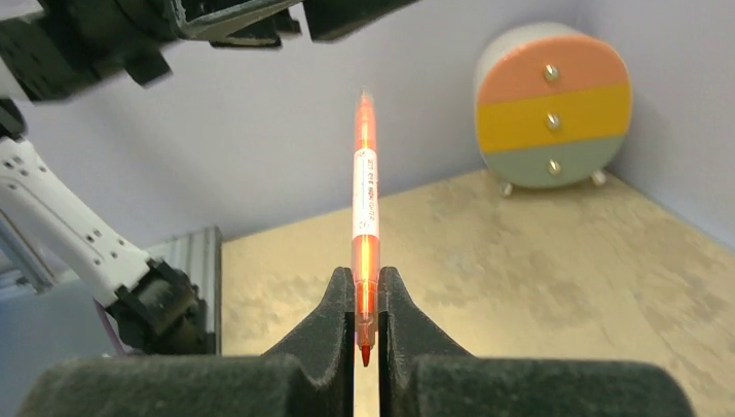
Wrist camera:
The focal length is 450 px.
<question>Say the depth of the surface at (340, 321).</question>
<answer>I'd say 9.4 cm.</answer>
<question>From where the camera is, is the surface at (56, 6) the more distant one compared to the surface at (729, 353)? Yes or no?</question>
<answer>no</answer>
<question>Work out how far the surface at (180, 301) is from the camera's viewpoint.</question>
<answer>Approximately 53.5 cm.</answer>
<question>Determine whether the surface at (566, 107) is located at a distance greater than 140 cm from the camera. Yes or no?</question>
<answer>no</answer>
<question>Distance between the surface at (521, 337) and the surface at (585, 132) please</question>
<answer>Just about 34.5 cm.</answer>
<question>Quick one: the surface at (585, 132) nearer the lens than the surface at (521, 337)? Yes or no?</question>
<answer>no</answer>
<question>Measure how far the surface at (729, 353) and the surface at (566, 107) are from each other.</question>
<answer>Roughly 38.3 cm in a straight line.</answer>
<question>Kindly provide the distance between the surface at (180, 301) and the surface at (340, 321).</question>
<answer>Around 50.1 cm, point to point.</answer>
